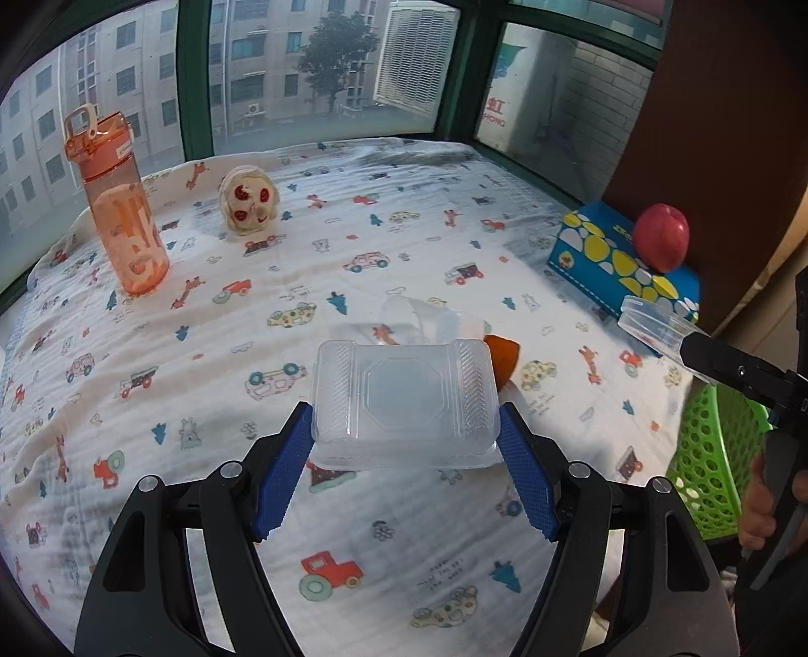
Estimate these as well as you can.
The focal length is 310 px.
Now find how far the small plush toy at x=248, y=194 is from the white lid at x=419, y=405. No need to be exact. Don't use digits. Thirty-four centimetres.
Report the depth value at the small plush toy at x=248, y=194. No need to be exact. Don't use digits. Thirty-two centimetres.
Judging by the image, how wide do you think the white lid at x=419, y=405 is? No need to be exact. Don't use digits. Five centimetres.
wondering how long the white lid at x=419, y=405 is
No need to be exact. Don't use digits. Seven centimetres.
